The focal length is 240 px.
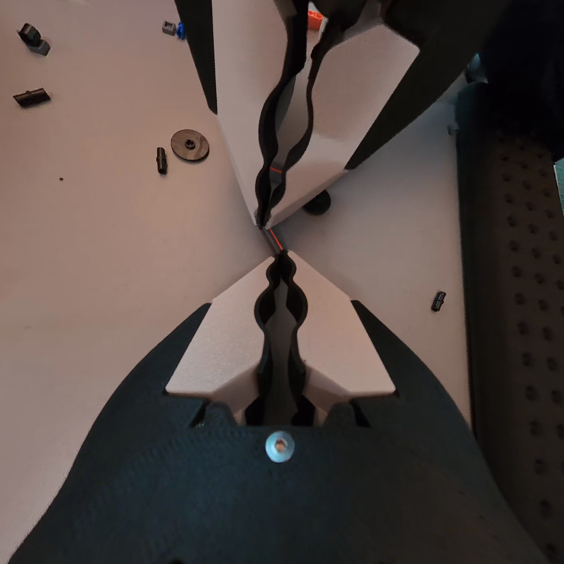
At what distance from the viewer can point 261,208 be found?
12.7 cm

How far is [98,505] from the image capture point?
0.136 feet

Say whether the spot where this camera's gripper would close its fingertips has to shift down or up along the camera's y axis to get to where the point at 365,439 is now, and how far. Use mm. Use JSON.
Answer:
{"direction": "down", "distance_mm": 49}

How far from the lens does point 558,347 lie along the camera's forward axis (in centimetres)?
17.4

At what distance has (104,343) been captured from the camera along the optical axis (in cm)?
12.4

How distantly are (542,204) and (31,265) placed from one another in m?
0.37

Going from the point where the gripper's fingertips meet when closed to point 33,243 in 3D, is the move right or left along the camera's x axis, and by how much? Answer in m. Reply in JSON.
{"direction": "left", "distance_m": 0.133}

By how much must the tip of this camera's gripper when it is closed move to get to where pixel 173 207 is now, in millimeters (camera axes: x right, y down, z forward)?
(-68, -31, -3)

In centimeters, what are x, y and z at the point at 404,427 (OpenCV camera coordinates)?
(2.9, 3.4, 5.6)

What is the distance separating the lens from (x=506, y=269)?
18.0 centimetres

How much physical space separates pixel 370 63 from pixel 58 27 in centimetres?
21.8

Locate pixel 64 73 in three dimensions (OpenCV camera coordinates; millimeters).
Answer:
(-138, -132, 150)

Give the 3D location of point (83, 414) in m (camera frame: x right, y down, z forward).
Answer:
(-0.097, 0.065, 0.116)

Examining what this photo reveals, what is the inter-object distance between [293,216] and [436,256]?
12.2 centimetres

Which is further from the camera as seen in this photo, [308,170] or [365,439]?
[308,170]

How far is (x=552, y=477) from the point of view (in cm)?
14.9

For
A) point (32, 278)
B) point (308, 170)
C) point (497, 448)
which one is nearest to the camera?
point (308, 170)

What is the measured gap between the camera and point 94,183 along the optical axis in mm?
140

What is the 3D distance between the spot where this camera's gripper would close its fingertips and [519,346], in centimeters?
17.8

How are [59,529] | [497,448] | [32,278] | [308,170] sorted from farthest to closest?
[497,448], [32,278], [308,170], [59,529]

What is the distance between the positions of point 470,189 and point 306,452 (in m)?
0.25

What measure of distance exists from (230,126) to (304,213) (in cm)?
8.4

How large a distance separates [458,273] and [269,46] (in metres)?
0.20

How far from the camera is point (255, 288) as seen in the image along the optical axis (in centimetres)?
10.3

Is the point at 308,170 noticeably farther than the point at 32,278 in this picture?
No

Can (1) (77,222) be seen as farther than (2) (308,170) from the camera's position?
Yes

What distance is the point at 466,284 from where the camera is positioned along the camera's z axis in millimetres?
193
